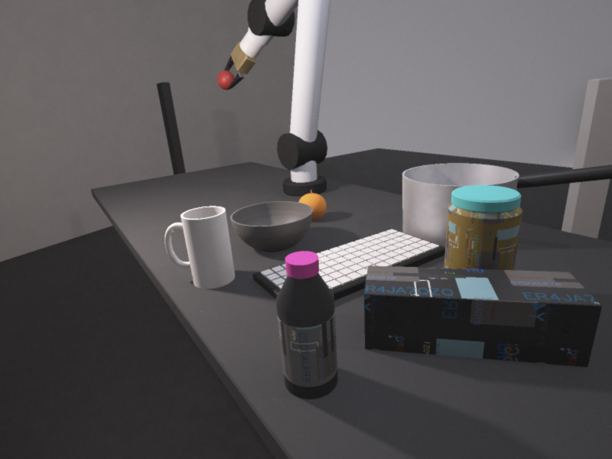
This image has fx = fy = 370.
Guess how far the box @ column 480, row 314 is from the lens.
371 mm
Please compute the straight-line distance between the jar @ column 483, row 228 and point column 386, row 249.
221 mm
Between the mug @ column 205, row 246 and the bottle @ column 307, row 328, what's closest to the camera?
The bottle
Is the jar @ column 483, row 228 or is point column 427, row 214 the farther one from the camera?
Point column 427, row 214
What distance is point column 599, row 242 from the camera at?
636 mm
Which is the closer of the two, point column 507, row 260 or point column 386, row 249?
Point column 507, row 260
